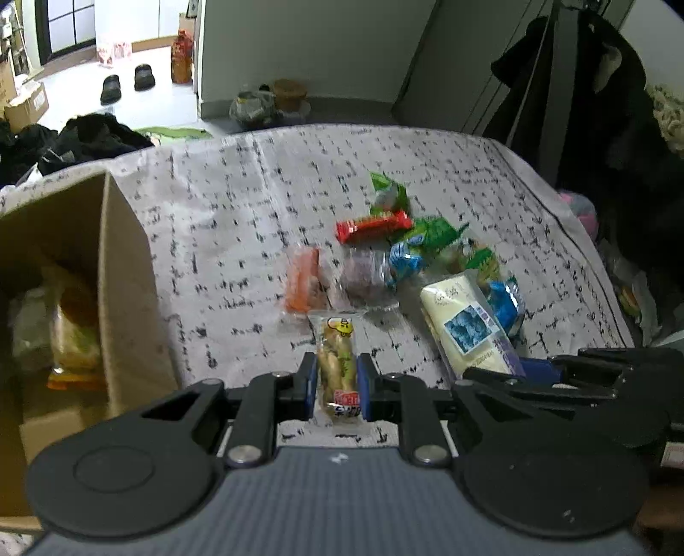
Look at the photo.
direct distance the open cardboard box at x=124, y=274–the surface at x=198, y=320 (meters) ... 0.08
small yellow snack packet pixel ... x=338, y=364
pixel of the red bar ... x=374, y=226
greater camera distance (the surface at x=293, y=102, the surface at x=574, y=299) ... surface at x=293, y=102
